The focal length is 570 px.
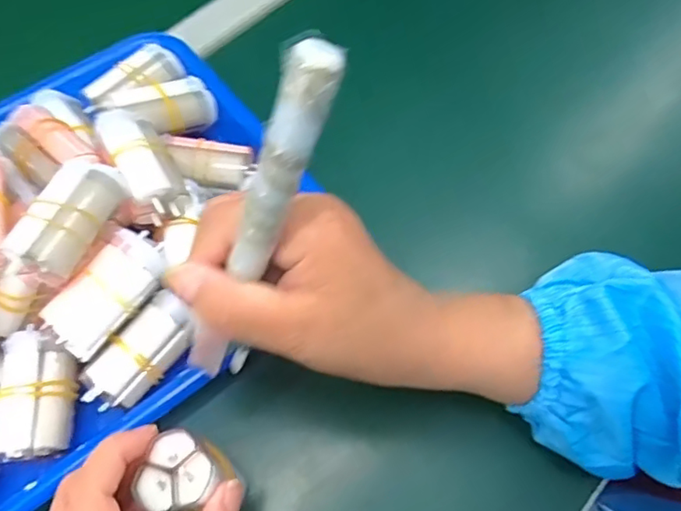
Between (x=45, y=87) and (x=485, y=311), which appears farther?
(x=45, y=87)

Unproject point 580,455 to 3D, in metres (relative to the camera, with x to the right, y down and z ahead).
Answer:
(0.119, 0.099, 0.285)

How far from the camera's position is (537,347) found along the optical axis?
0.888 feet

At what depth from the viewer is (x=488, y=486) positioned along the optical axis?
323mm

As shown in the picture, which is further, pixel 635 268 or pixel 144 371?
pixel 144 371

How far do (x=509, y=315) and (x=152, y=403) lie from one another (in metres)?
0.195

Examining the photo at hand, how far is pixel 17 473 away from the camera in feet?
0.991

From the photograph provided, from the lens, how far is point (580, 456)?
286 millimetres

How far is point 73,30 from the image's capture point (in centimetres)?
145.1

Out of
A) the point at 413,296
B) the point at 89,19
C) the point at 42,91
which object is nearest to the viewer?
the point at 413,296

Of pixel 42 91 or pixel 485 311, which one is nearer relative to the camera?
pixel 485 311

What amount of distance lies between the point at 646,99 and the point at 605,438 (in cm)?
138.7

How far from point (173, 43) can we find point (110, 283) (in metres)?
0.213

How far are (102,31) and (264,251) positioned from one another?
1494 millimetres

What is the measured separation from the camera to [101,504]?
225mm

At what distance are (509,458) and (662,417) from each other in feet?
0.280

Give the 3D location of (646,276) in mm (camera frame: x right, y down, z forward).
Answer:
(143, 10, 268)

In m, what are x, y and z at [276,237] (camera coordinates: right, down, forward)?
(-0.025, -0.007, 0.225)

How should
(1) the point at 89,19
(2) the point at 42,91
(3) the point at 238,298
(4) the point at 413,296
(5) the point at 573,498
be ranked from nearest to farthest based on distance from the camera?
(3) the point at 238,298
(4) the point at 413,296
(5) the point at 573,498
(2) the point at 42,91
(1) the point at 89,19

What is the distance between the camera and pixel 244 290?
0.758ft

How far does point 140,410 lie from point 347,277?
0.151 meters

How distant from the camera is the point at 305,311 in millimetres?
235

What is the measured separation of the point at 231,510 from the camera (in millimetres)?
255
